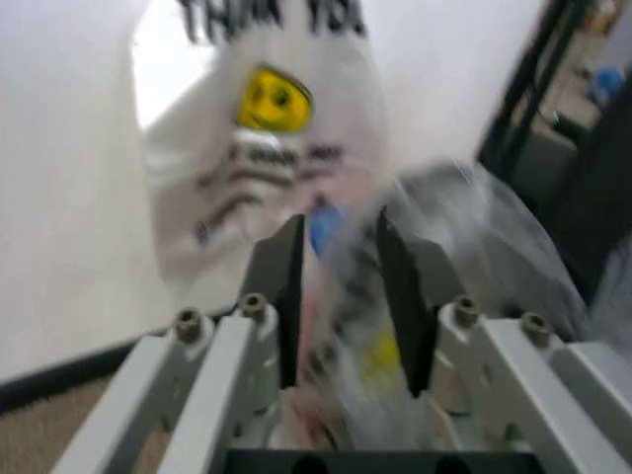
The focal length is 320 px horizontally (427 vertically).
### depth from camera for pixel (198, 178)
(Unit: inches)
14.3 inches from the camera.

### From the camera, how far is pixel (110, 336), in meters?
Estimated at 0.485 meters.

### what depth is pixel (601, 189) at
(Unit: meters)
Close to 0.598 meters.

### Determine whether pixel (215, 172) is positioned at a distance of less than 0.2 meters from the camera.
nope

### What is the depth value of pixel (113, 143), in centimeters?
Roughly 34.4 centimeters.

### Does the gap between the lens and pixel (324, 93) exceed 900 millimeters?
nope

